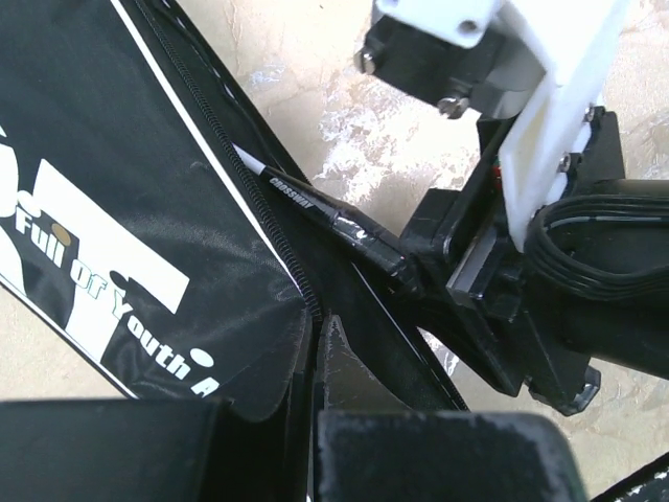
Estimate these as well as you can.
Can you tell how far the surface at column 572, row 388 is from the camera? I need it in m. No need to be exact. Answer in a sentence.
The surface at column 572, row 388 sits about 0.14 m away.
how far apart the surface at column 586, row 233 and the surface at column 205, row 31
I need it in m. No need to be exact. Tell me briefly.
Just about 0.26 m.
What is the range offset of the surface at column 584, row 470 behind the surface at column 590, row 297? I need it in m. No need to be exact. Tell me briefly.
Just about 0.15 m.
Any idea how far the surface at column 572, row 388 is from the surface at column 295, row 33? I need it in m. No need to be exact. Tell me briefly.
Approximately 0.25 m.
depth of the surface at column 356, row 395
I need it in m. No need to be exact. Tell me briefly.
Roughly 0.08 m.
